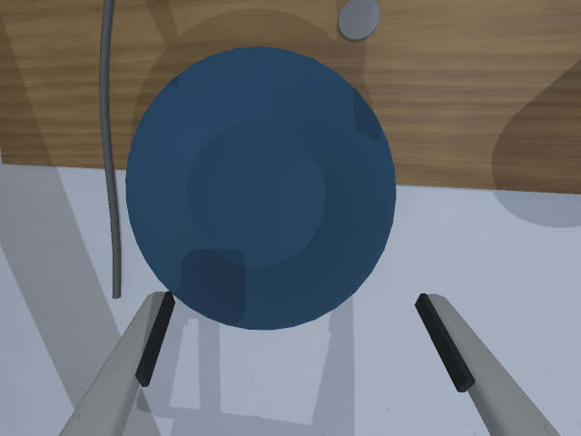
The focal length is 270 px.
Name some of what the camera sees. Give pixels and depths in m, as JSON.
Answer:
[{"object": "plate", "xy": [260, 188], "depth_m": 0.180}, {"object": "coin", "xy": [359, 19], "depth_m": 0.160}]

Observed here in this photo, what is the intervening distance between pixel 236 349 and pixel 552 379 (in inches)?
7.74

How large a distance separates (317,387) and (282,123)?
187 mm

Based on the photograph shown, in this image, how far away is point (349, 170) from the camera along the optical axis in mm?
163

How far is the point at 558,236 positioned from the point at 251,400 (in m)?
0.226

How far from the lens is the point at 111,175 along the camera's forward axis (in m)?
0.195

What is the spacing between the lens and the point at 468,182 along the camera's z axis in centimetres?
16.6

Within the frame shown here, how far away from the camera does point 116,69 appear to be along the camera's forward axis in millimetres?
187

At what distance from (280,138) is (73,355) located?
0.276 meters

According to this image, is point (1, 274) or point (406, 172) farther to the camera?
point (1, 274)

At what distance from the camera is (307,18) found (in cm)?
16.5

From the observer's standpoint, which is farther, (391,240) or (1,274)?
(1,274)

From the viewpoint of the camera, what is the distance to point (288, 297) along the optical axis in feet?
0.581

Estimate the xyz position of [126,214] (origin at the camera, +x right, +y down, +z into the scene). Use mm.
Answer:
(-133, -3, 206)

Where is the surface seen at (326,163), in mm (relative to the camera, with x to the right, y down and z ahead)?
(21, -34, 169)

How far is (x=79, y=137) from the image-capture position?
200 mm

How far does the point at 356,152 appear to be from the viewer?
15.8cm
